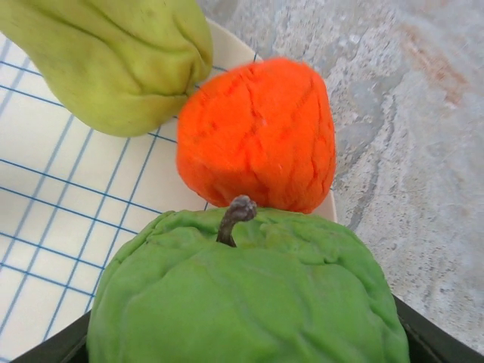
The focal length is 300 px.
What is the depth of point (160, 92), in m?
0.11
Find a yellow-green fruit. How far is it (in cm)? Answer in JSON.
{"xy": [113, 60], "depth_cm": 9.7}
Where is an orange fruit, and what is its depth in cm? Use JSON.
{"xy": [257, 136], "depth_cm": 9.1}
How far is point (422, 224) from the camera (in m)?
0.15
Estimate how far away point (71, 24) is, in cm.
8.4
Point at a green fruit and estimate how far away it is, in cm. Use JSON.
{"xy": [242, 302], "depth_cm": 5.5}
